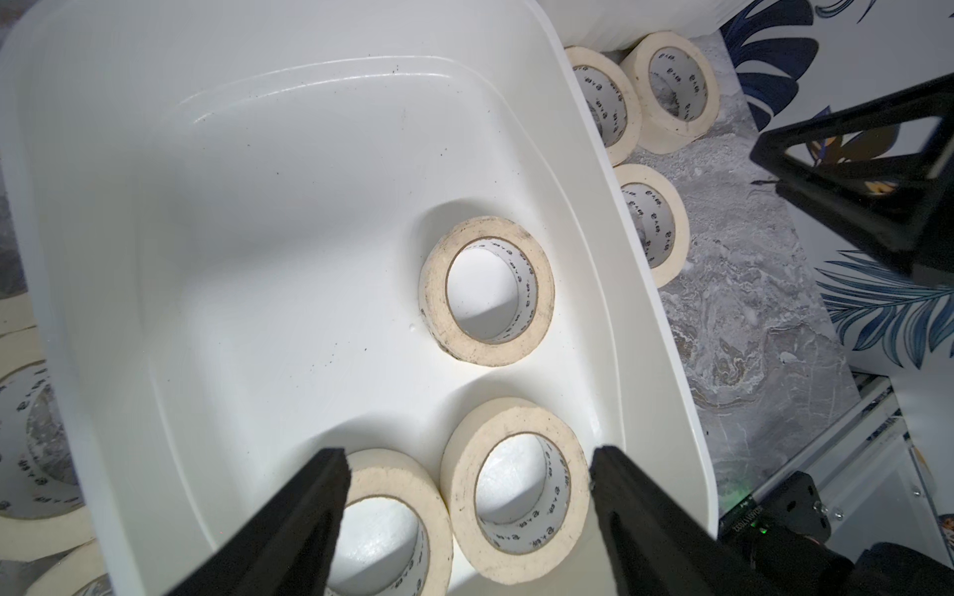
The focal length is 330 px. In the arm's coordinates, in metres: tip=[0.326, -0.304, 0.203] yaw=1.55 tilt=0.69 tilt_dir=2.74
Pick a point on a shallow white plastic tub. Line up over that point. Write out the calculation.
Shallow white plastic tub: pixel (250, 154)
Spot straight below the gripper: (402, 385)
Error right in the picture ≈ -0.122 m
Error up in the picture ≈ 0.170 m
Picture right, in the arm's axes = (cos(yaw), sin(yaw)) = (cos(1.55), sin(1.55)) = (0.021, 1.000)
Picture up, in the arm's axes = (-sin(yaw), cos(yaw)) = (-1.000, 0.021)
Move = error right × picture right + error up × picture up = -0.122 × (0.021, 1.000) + 0.170 × (-1.000, 0.021) = (-0.173, -0.118) m
Goal = tip + move = (0.326, -0.304) + (-0.173, -0.118) = (0.153, -0.422) m
Distance to move = √((-0.173)² + (-0.118)²) = 0.209 m
Lined up before moving (within 0.02 m)? 0.209 ≥ 0.02, so no
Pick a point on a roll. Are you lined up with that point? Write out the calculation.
Roll: pixel (515, 551)
Spot straight below the gripper: (402, 385)
Error right in the picture ≈ 0.081 m
Error up in the picture ≈ -0.110 m
Picture right, in the arm's axes = (cos(yaw), sin(yaw)) = (cos(1.55), sin(1.55)) = (0.021, 1.000)
Picture up, in the arm's axes = (-sin(yaw), cos(yaw)) = (-1.000, 0.021)
Move = error right × picture right + error up × picture up = 0.081 × (0.021, 1.000) + (-0.110) × (-1.000, 0.021) = (0.112, 0.079) m
Goal = tip + move = (0.326, -0.304) + (0.112, 0.079) = (0.438, -0.225) m
Distance to move = √(0.112² + 0.079²) = 0.137 m
Lined up (within 0.02 m)? 0.137 ≥ 0.02, so no
